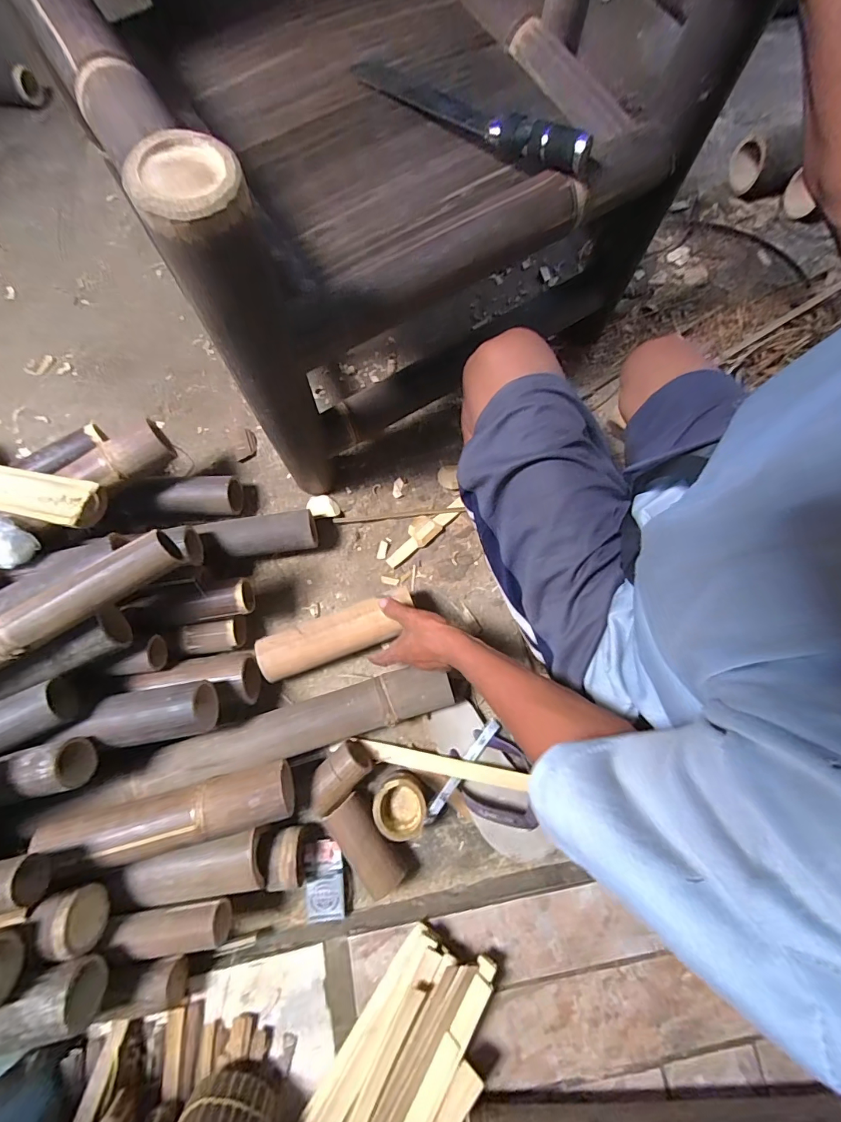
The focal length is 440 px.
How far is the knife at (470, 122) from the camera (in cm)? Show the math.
Edges: (355, 76), (593, 160)
Physical span parallel to the image plane ≈ 28.5 cm
Apparent span = √((593 - 355)² + (160 - 76)²) = 252 px
Distance from the camera = focal length × physical span / apparent span = 440 × 28.5 / 252 = 49.8 cm
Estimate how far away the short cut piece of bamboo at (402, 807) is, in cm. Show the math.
Edges: (399, 771), (399, 843)
Physical span parallel to the image plane ≈ 10.3 cm
Apparent span = 843 - 771 = 72 px
Distance from the camera = focal length × physical span / apparent span = 440 × 10.3 / 72 = 62.9 cm
